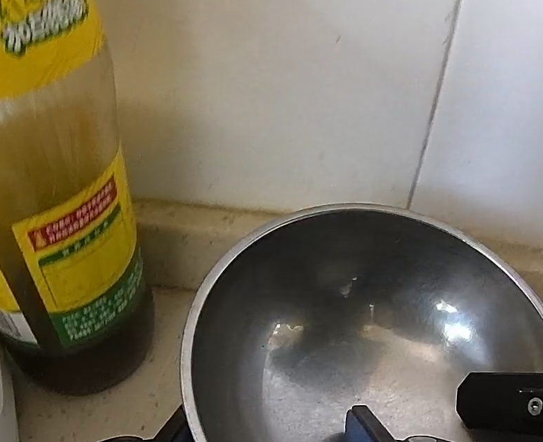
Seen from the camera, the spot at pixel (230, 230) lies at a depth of 22.6 centimetres.
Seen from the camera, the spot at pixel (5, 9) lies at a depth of 10.2 centimetres.
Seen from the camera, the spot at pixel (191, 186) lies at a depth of 22.7 centimetres.
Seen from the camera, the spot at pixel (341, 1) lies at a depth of 16.6 centimetres.
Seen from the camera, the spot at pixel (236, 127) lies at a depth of 20.5 centimetres.
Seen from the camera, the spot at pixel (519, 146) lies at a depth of 19.2 centimetres.
